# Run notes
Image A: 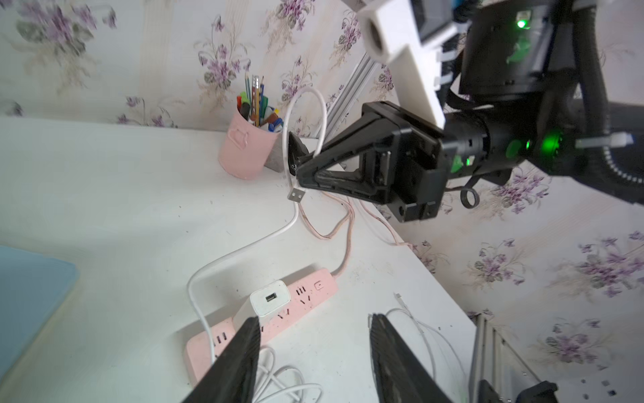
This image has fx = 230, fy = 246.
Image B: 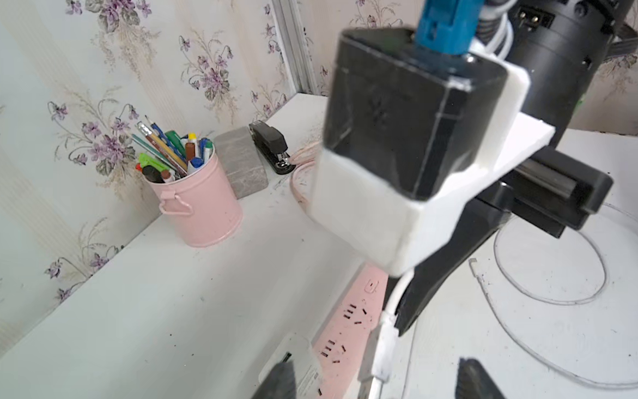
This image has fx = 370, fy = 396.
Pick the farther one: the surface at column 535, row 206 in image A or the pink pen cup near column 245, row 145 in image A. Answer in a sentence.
The surface at column 535, row 206 in image A sits farther back.
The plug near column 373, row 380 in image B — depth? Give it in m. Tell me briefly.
I'd estimate 0.13 meters.
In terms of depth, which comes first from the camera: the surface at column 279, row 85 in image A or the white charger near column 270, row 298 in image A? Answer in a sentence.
I'd say the white charger near column 270, row 298 in image A.
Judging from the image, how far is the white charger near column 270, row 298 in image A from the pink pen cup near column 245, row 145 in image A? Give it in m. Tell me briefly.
The distance is about 0.27 meters.
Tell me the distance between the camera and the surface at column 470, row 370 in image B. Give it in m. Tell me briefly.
Approximately 0.09 meters.
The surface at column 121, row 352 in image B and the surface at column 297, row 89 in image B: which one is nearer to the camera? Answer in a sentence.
The surface at column 121, row 352 in image B is closest.
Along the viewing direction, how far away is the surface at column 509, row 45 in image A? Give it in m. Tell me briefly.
That's 0.17 meters.
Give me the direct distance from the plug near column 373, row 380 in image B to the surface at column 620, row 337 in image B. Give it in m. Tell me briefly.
The distance is about 0.36 meters.
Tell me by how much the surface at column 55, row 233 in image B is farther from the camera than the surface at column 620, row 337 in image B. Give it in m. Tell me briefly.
About 0.24 meters.
